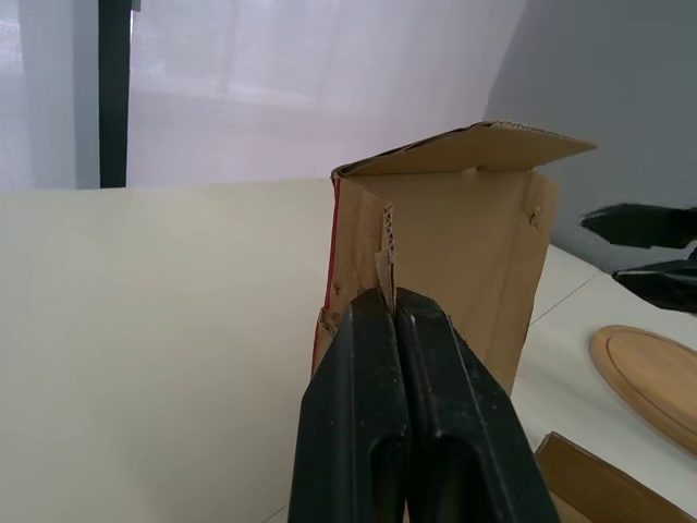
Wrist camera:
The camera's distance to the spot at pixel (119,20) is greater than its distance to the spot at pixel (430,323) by 45.9 centimeters.
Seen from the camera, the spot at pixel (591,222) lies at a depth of 26.4 centimeters.
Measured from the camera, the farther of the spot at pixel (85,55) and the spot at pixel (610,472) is the spot at pixel (85,55).
